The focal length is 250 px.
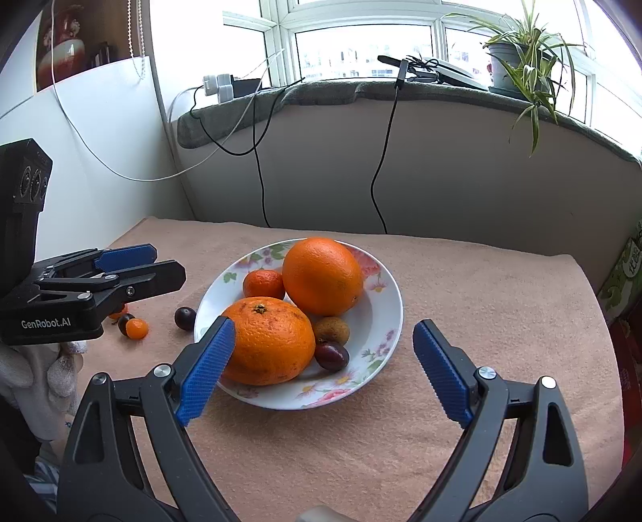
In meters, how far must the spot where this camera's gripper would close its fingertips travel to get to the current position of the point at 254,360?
0.05

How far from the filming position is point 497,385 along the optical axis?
0.06m

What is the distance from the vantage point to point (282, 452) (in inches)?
5.08

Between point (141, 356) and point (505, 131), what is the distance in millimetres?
586

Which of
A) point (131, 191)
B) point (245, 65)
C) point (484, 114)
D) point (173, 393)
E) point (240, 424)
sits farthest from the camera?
point (245, 65)

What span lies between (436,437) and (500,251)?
24.4 centimetres

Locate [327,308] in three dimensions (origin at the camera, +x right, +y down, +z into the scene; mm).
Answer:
(4, 43, 190)

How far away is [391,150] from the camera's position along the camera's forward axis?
1.207 ft

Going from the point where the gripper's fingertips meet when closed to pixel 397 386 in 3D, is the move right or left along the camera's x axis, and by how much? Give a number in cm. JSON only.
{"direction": "right", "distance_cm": 5.6}

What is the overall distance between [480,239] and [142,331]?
0.56 m

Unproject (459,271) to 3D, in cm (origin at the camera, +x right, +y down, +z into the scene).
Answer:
(15.3, 2.0, 24.6)

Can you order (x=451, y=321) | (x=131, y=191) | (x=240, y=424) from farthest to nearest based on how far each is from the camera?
(x=131, y=191)
(x=451, y=321)
(x=240, y=424)

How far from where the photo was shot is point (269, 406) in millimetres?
134

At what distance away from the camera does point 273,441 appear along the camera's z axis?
13.5 cm

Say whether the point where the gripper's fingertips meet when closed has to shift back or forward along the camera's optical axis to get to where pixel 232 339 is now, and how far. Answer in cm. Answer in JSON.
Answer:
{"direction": "back", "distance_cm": 1.9}

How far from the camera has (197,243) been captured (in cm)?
35.0

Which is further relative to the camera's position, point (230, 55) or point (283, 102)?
point (230, 55)

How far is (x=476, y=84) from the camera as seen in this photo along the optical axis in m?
0.43

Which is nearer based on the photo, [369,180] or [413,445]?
[413,445]

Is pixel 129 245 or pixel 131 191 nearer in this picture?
pixel 129 245

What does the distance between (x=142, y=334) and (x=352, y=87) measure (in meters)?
0.45

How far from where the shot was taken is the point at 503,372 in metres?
0.15

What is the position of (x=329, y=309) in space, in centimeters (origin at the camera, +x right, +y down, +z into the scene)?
(0.6, 4.4, 19.0)

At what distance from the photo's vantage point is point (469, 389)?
0.06m

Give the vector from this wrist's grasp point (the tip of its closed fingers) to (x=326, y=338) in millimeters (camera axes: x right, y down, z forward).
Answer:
(2, 28, 51)

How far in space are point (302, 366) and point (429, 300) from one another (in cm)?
14.2

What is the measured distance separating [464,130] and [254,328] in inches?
15.56
